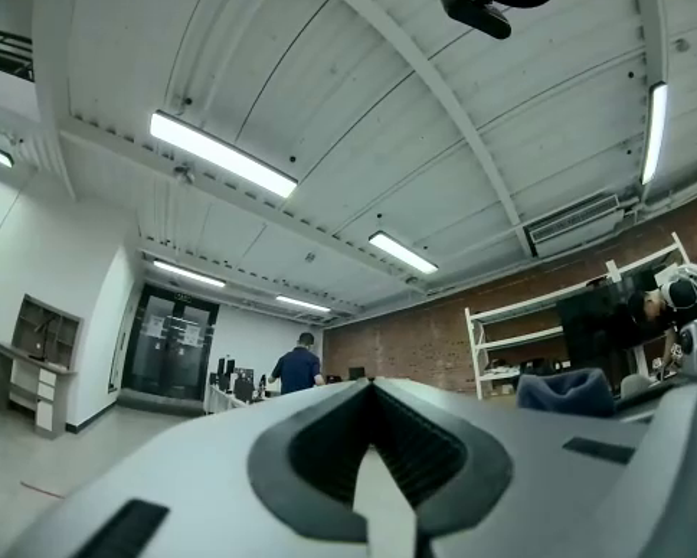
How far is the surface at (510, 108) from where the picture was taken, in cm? About 118.3 cm
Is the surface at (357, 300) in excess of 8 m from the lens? No
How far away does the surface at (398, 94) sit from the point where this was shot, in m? About 1.263 m
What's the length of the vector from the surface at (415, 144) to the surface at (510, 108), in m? About 0.876 m
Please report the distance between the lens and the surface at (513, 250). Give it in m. About 3.005 m
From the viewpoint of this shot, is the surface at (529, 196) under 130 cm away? No
